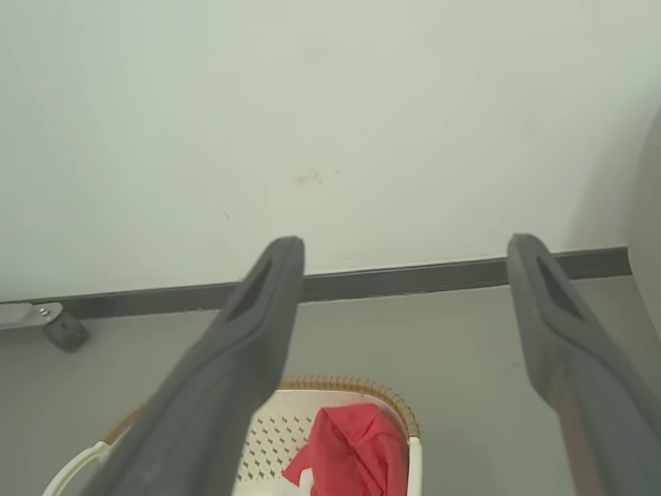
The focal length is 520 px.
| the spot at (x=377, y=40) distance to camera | 51.6 cm |
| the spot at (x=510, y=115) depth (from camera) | 52.7 cm |
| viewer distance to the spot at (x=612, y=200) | 56.0 cm |
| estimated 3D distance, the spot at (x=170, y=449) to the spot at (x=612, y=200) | 60.8 cm |
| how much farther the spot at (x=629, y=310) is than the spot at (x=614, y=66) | 11.1 cm |
